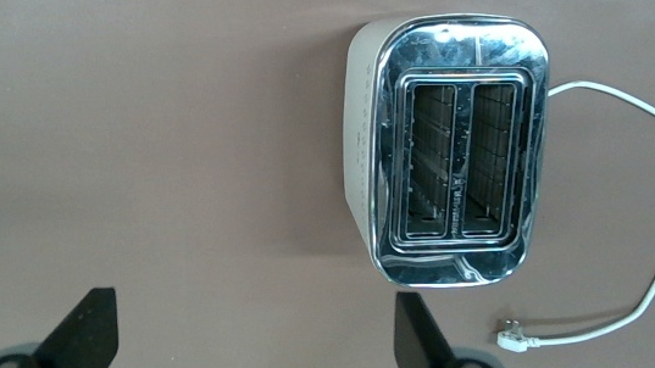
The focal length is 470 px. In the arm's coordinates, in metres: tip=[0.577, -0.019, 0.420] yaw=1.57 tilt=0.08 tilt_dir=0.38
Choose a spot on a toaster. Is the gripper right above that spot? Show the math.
Toaster: at (453, 152)
Going straight down, the gripper lands at: (267, 113)
Offset right in the image ≈ 0.163 m
Offset up in the image ≈ -0.010 m
Image right, in the arm's axes = (cos(yaw), sin(yaw)) = (cos(1.57), sin(1.57)) = (0.001, 1.000)
Image up, in the arm's axes = (-sin(yaw), cos(yaw)) = (-1.000, 0.001)
Move = offset right × image right + offset up × image up = 0.163 × (0.001, 1.000) + (-0.010) × (-1.000, 0.001) = (0.010, 0.163) m
Goal = tip + move = (0.577, -0.019) + (0.010, 0.163) = (0.587, 0.144) m
Distance to move = √(0.010² + 0.163²) = 0.163 m
Lined up (within 0.02 m)? 0.163 ≥ 0.02, so no
